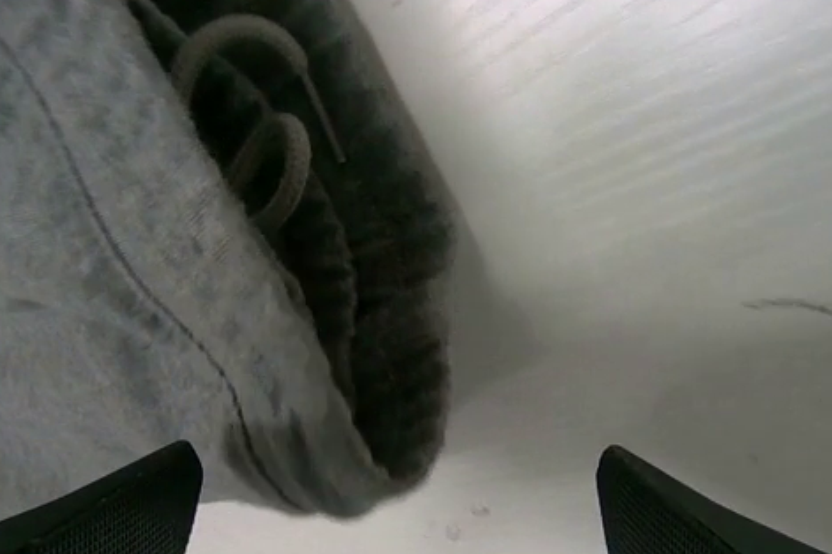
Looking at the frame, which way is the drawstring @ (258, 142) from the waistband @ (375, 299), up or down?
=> up
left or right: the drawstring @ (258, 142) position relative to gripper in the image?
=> left
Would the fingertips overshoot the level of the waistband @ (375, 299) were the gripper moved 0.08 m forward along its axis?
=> yes
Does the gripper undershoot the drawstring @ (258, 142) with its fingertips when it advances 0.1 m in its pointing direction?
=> no
